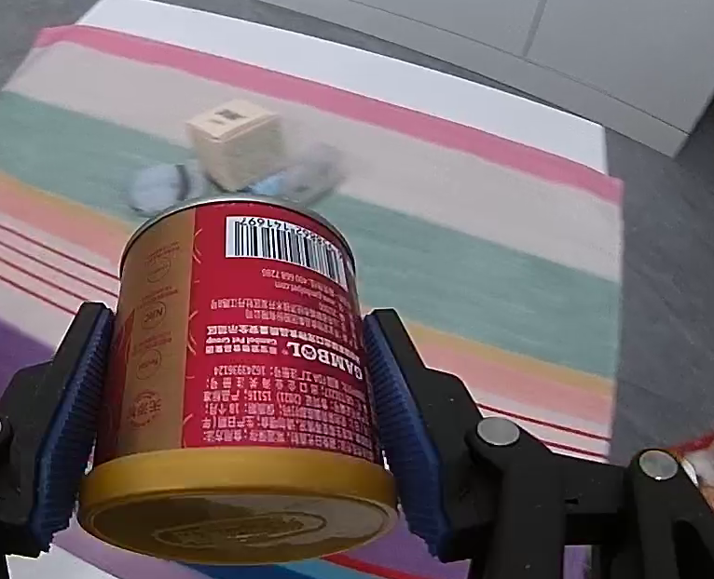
1. farther from camera: the surface at (199, 402) or the surface at (159, 177)?
A. the surface at (199, 402) B. the surface at (159, 177)
B
2. Farther one, the surface at (161, 302) or the surface at (395, 178)?
A. the surface at (161, 302) B. the surface at (395, 178)
B
3. Which sits closer to the camera, the surface at (165, 38) or the surface at (246, 464), in this frame?
A. the surface at (246, 464) B. the surface at (165, 38)
A
4. What is the true 3D distance from the surface at (159, 177) to the surface at (395, 178)?
A. 18.1 centimeters B. 39.0 centimeters
A
5. Distance, the surface at (481, 352) to the surface at (161, 302)?
A. 6.5 centimeters B. 31.2 centimeters C. 68.5 centimeters D. 14.3 centimeters
B
6. What is the true 3D distance from the surface at (165, 38) to the surface at (199, 402)?
A. 303.6 centimeters B. 167.0 centimeters C. 91.8 centimeters D. 50.5 centimeters
D
